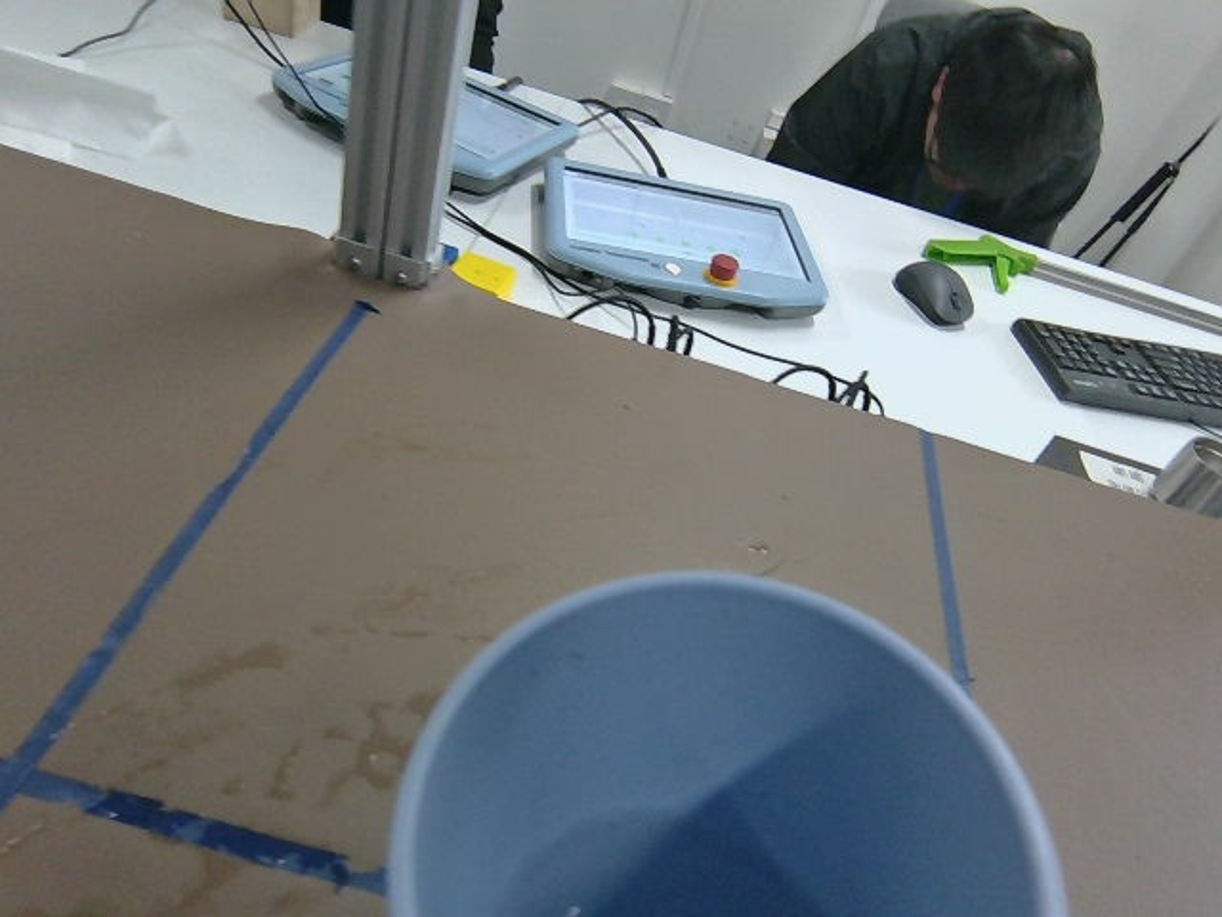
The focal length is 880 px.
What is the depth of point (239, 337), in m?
0.529
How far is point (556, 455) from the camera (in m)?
0.524
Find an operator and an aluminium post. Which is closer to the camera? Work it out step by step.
Operator: at (955, 106), depth ≈ 122.4 cm
Aluminium post: at (401, 134), depth ≈ 53.1 cm
Comparison: 53.1 < 122.4
Closer to the camera: aluminium post
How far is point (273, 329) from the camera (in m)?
0.543
